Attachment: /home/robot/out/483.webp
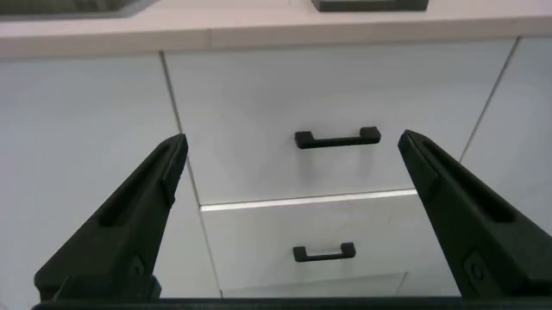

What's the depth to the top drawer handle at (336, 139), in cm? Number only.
34.5
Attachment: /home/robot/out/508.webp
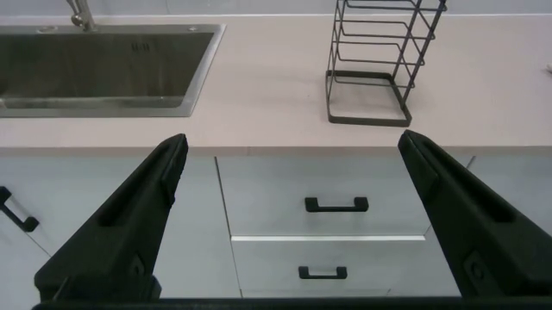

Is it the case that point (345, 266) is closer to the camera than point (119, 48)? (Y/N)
Y
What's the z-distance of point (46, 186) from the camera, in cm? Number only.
44.4
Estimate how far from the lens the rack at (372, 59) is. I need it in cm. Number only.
59.9
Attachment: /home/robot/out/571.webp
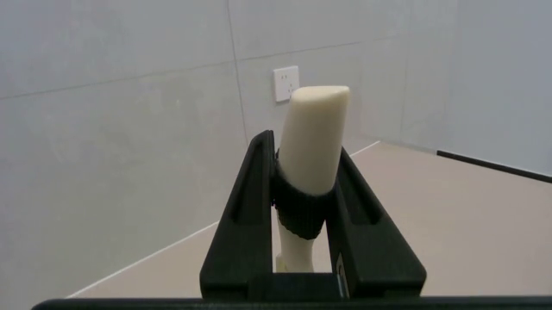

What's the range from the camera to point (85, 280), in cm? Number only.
53.0
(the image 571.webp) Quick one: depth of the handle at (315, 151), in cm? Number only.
8.6
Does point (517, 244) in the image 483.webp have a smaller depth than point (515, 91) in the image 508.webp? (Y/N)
Y
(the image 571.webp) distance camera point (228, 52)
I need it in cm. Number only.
55.8
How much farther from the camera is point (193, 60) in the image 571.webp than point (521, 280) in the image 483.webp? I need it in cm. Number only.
45.6
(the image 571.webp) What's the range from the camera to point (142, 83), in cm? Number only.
48.1
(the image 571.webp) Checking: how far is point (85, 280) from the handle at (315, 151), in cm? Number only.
62.3
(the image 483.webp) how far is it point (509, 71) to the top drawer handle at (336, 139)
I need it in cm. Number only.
22.1
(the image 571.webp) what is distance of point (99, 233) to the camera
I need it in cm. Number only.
52.0
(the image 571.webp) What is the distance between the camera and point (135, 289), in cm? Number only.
53.0
